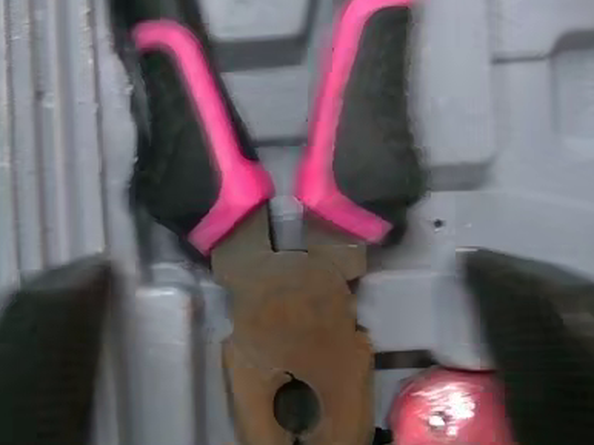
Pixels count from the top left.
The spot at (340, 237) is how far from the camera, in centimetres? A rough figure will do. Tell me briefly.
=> Around 11 cm.
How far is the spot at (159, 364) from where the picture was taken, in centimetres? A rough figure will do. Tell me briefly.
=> 11 cm, roughly.
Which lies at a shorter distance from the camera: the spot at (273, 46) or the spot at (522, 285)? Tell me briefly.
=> The spot at (522, 285) is nearer the lens.
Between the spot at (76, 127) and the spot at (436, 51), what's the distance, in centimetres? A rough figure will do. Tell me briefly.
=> ~7 cm
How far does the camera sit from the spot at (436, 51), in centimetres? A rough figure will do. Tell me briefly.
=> 12 cm from the camera.
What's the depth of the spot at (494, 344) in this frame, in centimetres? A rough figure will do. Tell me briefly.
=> Close to 10 cm.
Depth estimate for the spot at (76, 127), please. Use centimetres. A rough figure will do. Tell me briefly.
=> The depth is 11 cm.
